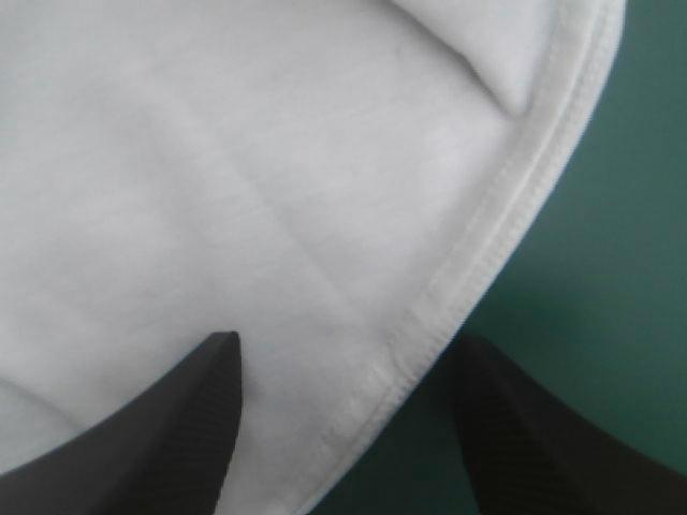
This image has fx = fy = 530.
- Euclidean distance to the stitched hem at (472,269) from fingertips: 1.5 inches
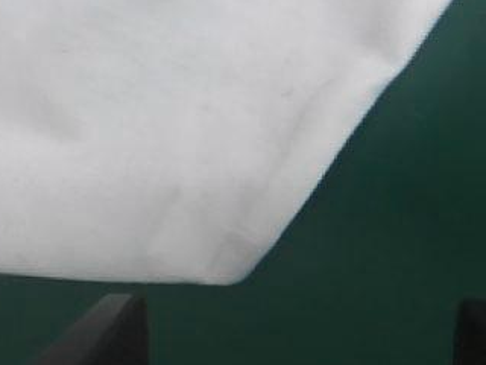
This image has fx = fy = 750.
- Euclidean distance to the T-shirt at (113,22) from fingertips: 3.8 inches
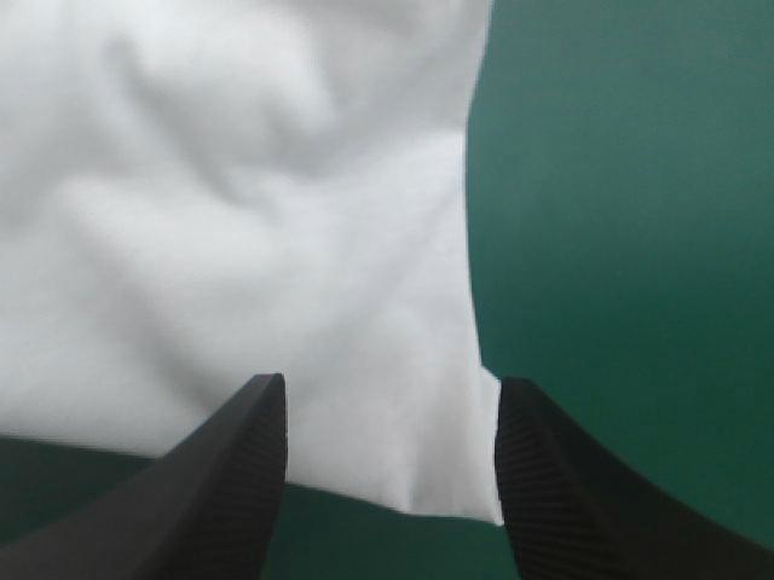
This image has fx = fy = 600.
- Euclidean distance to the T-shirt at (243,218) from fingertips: 2.1 inches
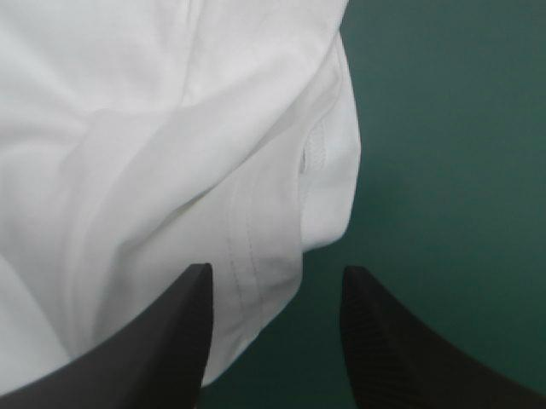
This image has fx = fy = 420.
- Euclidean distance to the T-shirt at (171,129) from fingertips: 3.3 inches
